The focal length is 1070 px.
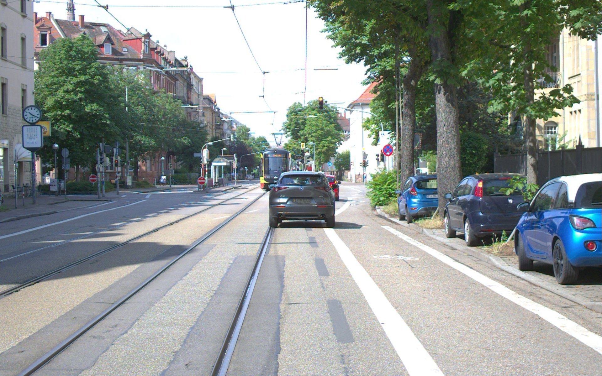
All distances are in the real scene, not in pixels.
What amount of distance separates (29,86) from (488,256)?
182ft

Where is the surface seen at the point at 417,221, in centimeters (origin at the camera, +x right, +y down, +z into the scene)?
(362, 113, 3277)

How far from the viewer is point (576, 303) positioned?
42.6 ft

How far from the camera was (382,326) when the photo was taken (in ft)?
34.3

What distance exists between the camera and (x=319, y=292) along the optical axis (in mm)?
13543

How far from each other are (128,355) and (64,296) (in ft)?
14.2

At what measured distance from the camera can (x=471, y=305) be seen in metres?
12.4

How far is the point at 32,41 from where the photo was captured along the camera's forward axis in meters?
71.1

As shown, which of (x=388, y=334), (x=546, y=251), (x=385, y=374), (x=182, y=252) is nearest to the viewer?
(x=385, y=374)

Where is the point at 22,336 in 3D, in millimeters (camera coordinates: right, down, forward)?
(-2541, 1392, 9873)

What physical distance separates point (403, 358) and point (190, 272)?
7716 mm

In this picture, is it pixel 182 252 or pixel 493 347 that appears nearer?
pixel 493 347

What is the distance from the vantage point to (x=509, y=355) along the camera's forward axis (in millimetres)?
9057

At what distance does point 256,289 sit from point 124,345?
191 inches

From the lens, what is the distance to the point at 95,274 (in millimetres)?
15890

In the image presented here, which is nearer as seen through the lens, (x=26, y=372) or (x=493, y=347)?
(x=26, y=372)

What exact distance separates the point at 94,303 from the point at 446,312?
3999mm

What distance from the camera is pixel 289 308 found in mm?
11975

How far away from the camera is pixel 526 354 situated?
9.27 meters

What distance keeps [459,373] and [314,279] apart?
7.06 meters

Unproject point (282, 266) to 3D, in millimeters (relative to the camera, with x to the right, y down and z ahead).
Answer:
(-256, 1307, 17104)

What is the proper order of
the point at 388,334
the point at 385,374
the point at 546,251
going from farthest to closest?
the point at 546,251
the point at 388,334
the point at 385,374

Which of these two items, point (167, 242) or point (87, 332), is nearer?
point (87, 332)
